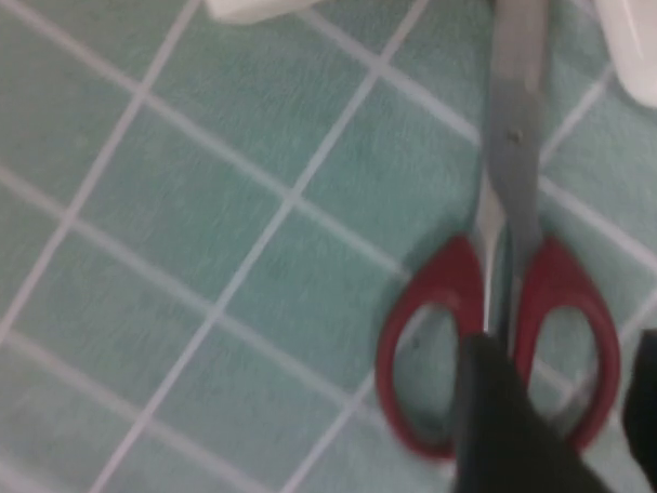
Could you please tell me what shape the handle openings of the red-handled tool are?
The handle openings are rounded, elongated loops.
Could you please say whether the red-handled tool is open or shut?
It appears to be shut, or very nearly so.
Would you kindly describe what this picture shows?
A pair of scissors with red handles lies on a green surface with a pale grid pattern, with parts of white objects at the top edge and dark gripper fingers at the bottom.
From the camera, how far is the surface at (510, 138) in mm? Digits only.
166
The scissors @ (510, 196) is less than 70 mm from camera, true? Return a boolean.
false
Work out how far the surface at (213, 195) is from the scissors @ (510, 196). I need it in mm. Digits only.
78
